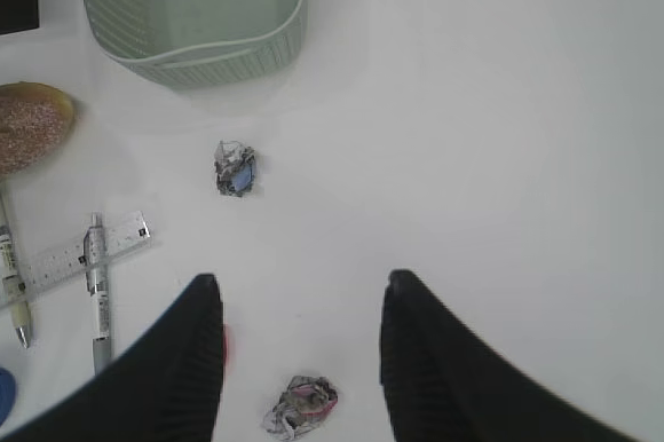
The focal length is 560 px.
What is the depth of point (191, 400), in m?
0.092
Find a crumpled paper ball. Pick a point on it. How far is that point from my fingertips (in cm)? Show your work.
Where the fingertips would meet: at (297, 288), depth: about 12.1 cm
Crumpled paper ball: at (301, 409), depth: about 37.6 cm
Ahead = object depth - fingertip depth = 37.6 - 12.1 = 25.5 cm
Right of the fingertips: about 0.0 cm
Down from the fingertips: about 13.4 cm
Straight-line distance = sqrt(ahead^2 + right^2 + down^2) = sqrt(25.5^2 + 0.0^2 + 13.4^2) = 28.8 cm
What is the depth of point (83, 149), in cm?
46.1
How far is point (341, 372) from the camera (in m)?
0.401
